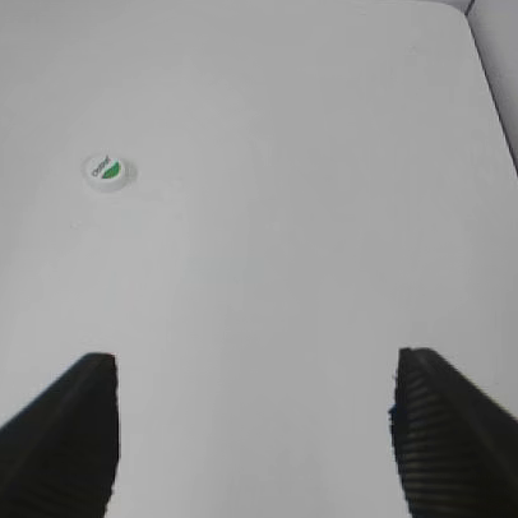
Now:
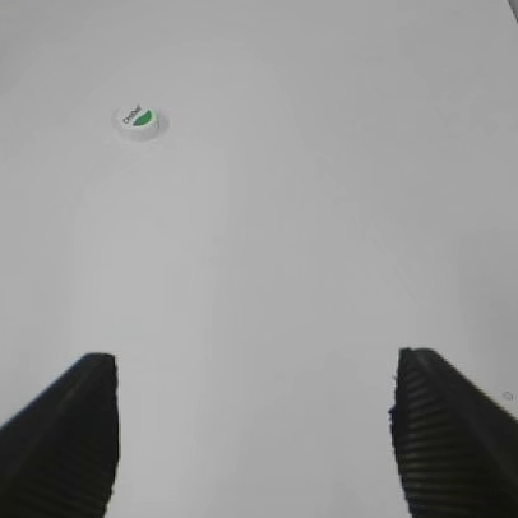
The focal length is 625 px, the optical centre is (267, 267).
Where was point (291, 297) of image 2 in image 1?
[249, 366]
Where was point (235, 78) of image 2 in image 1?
[204, 126]
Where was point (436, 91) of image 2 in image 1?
[400, 145]
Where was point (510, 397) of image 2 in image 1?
hidden
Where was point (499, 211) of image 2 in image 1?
[450, 277]
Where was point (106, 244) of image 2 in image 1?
[74, 307]
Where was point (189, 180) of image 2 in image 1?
[156, 239]
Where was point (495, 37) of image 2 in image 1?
[461, 85]
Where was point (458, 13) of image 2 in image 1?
[427, 56]
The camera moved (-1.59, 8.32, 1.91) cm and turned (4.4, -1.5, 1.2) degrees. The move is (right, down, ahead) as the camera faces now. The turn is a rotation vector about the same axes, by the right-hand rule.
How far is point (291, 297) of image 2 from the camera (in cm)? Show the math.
Same point in image 1: (249, 366)
Lens distortion: small
Without the rotation = (249, 366) rotated by (-4.4, 1.5, -1.2) degrees = (268, 416)
Disparity in y = 416 - 297 = 119 px
Pixels from centre = 416 - 267 = 149 px
Depth = (focal length * move down - pixels from centre * move ahead) / disparity = (625 * 8.32 - 149 * 1.91) / 119 = (5200 - 284.59) / 119 = 4915.41 / 119 = 41.3 cm
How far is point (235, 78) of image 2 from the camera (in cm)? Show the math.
Same point in image 1: (204, 126)
Lens distortion: small
Without the rotation = (204, 126) rotated by (-4.4, 1.5, -1.2) degrees = (219, 177)
Disparity in y = 177 - 78 = 99 px
Pixels from centre = 177 - 267 = -90 px
Depth = (focal length * move down - pixels from centre * move ahead) / disparity = (625 * 8.32 - (-90) * 1.91) / 99 = (5200 - (-171.9)) / 99 = 5371.9 / 99 = 54.3 cm
